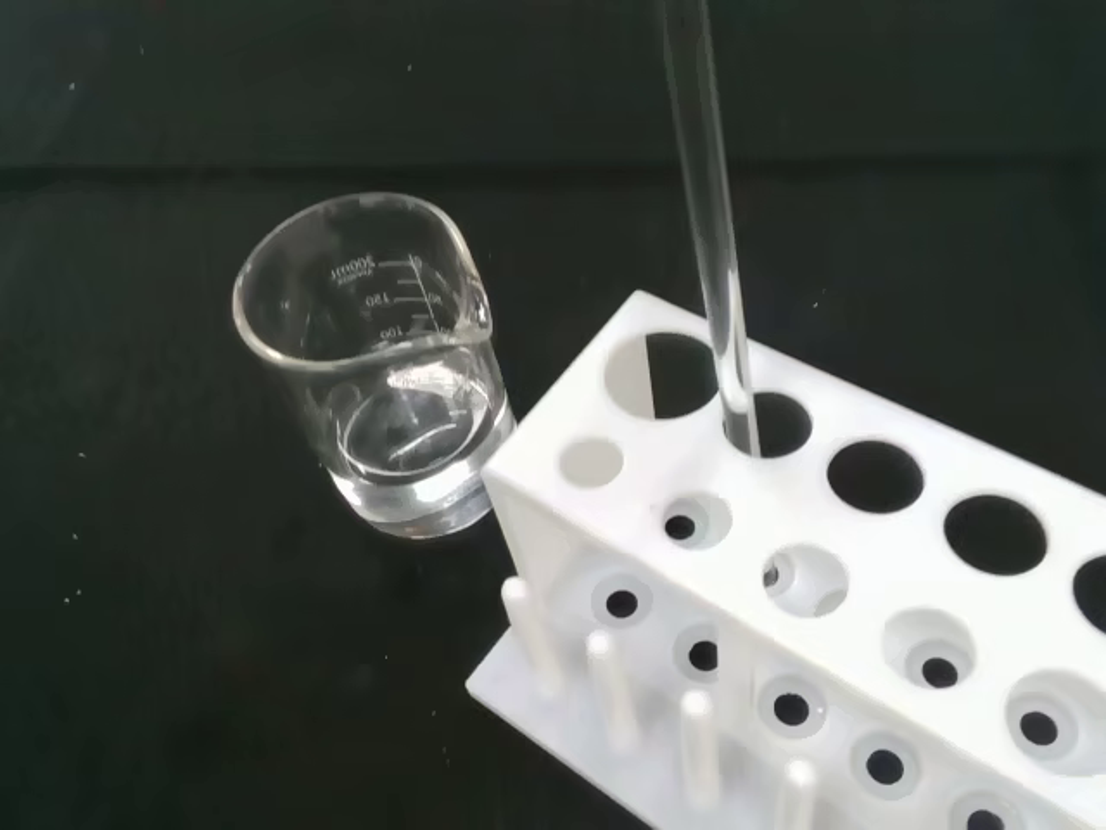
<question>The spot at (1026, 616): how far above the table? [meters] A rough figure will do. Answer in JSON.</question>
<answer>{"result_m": 0.09}</answer>
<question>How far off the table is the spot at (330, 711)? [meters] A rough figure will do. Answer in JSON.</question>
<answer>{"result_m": 0.00}</answer>
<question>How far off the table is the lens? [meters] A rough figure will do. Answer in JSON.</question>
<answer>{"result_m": 0.31}</answer>
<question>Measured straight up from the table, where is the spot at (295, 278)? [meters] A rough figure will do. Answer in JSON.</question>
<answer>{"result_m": 0.08}</answer>
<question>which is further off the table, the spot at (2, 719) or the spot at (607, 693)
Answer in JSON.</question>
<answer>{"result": "spot at (607, 693)"}</answer>
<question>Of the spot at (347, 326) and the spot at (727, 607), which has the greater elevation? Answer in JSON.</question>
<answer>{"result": "spot at (727, 607)"}</answer>
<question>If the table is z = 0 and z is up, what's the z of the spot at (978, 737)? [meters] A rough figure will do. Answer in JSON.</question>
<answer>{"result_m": 0.09}</answer>
